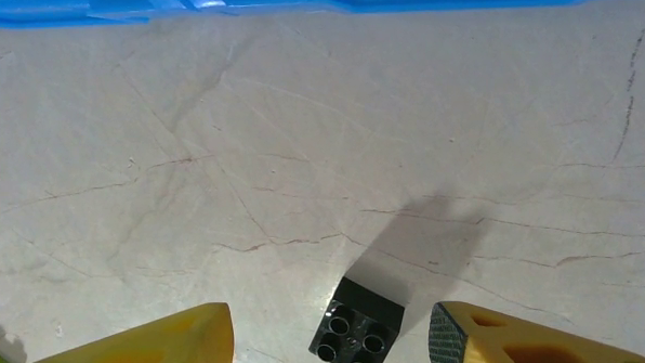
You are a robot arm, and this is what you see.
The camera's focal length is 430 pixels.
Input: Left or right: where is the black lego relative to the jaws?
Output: right
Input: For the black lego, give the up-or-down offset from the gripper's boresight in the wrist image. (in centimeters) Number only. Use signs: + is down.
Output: 7.1
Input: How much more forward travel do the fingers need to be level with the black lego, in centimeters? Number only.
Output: 6.4
